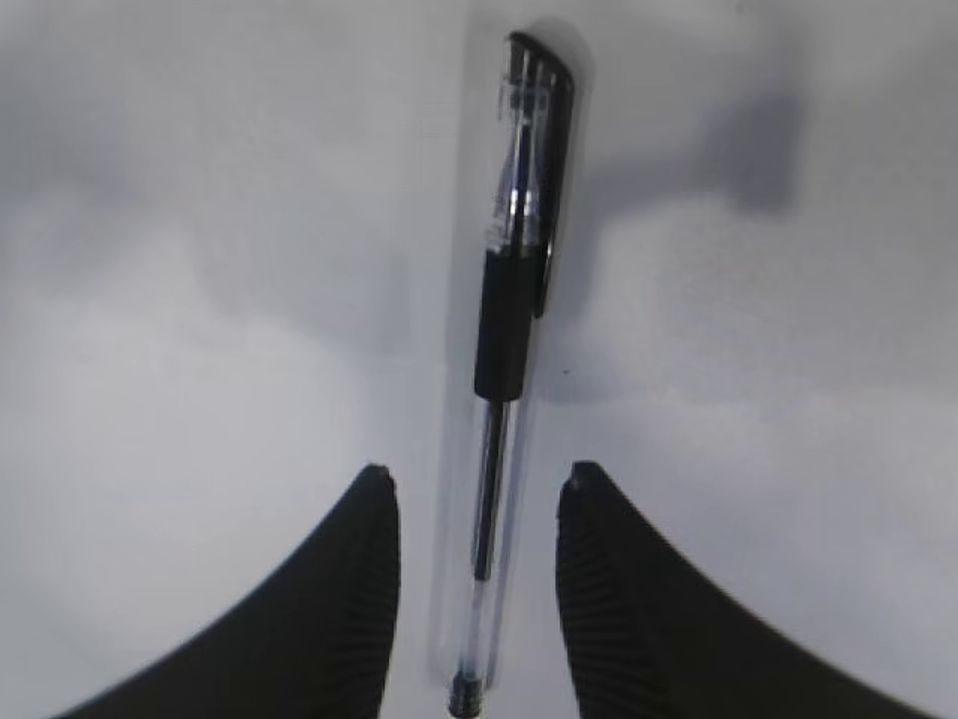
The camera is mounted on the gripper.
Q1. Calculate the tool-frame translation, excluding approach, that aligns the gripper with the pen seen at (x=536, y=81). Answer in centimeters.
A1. 1.2 cm right, 6.0 cm up.

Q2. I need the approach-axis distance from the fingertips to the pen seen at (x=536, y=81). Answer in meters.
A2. 0.036 m.

